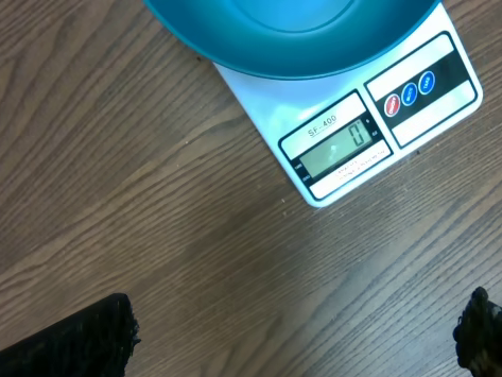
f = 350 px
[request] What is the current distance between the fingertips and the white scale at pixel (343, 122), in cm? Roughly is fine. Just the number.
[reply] 18
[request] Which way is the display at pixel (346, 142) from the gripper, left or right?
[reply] right
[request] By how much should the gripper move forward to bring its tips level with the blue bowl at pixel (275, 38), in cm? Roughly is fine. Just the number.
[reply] 18
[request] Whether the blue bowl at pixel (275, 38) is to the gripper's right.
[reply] No.
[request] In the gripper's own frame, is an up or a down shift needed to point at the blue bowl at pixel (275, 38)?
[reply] up
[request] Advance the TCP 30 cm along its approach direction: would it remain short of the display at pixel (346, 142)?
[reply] No.
